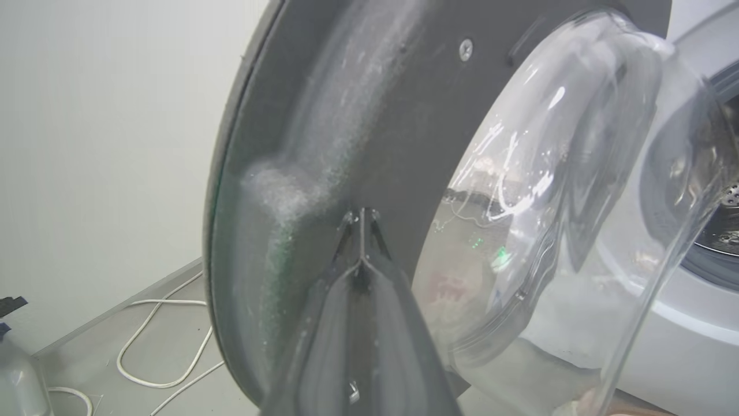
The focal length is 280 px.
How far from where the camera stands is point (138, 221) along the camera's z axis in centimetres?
70.5

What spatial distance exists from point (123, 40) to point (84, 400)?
759 millimetres

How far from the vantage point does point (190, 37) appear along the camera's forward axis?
60.4cm

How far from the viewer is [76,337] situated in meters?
0.699

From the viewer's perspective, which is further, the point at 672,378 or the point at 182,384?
the point at 182,384

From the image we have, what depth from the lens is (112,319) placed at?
750 mm

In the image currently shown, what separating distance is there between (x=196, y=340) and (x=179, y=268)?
23.6 centimetres

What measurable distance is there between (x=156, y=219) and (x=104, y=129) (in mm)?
252

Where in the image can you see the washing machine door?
(403,115)

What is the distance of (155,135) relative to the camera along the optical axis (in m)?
0.643

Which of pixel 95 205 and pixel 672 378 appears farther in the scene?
pixel 95 205

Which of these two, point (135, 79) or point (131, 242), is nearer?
point (135, 79)

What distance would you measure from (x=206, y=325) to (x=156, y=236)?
272 millimetres

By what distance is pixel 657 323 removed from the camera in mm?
427

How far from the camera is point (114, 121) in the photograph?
0.584 meters

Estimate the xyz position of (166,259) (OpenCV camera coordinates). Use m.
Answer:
(-0.565, 0.164, 0.787)

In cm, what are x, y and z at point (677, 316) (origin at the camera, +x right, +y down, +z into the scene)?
(48.3, 18.1, 41.3)

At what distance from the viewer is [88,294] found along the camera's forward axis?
2.268ft
